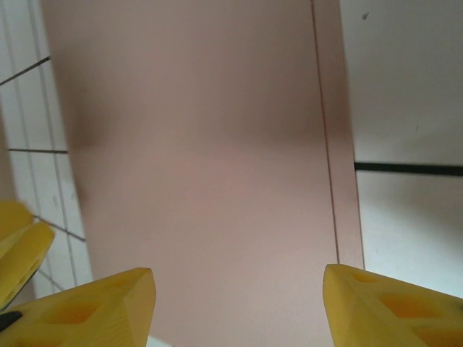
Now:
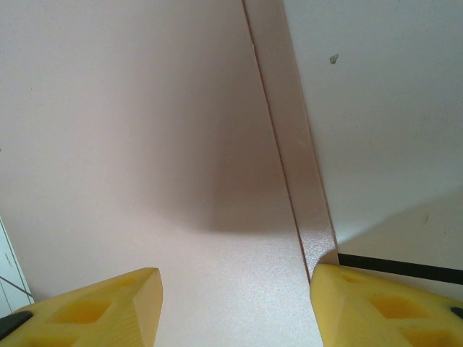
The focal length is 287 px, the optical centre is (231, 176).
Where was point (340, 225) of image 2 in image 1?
[355, 137]
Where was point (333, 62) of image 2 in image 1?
[364, 18]
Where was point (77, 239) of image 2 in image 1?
[130, 173]
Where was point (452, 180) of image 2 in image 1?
[435, 96]
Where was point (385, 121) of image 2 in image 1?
[394, 57]
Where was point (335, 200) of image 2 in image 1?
[353, 118]
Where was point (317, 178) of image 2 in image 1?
[342, 102]
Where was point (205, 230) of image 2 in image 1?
[248, 152]
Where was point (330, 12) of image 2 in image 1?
out of view
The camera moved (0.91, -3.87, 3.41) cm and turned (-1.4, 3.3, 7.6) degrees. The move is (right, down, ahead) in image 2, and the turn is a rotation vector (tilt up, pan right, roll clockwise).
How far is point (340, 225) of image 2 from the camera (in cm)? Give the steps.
Same point in image 1: (355, 137)
Lens distortion: small
Without the rotation = (355, 137) rotated by (1.4, -3.3, -7.6) degrees = (330, 116)
Shift in y = 116 - 225 = -109 px
Pixels from centre = 116 - 176 = -60 px
Depth = (focal length * move down - pixels from centre * move ahead) / shift = (287 * (-3.87) - (-60) * 3.41) / (-109) = (-1110.69 - (-204.6)) / (-109) = -906.09 / (-109) = 8.3 cm
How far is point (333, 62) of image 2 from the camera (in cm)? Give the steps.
Same point in image 1: (364, 18)
Lens distortion: small
Without the rotation = (364, 18) rotated by (1.4, -3.3, -7.6) degrees = (324, -3)
Shift in y = -3 - 62 = -65 px
Pixels from centre = -3 - 176 = -179 px
Depth = (focal length * move down - pixels from centre * move ahead) / shift = (287 * (-3.87) - (-179) * 3.41) / (-65) = (-1110.69 - (-610.39)) / (-65) = -500.3 / (-65) = 7.7 cm
